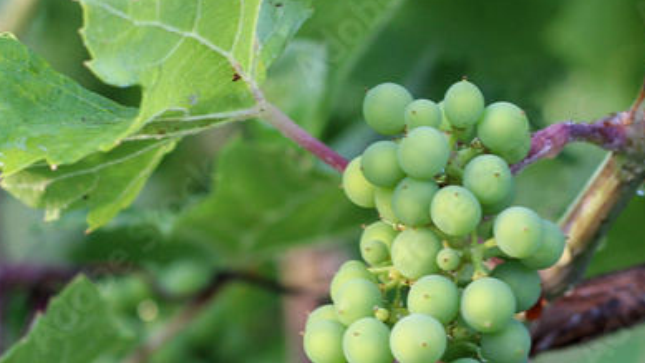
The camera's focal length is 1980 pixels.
the grape stem near (577,131) width estimate = 0.4 centimeters
the grape stem near (577,131)–the grape leaf near (133,42) distance = 10.0 centimeters
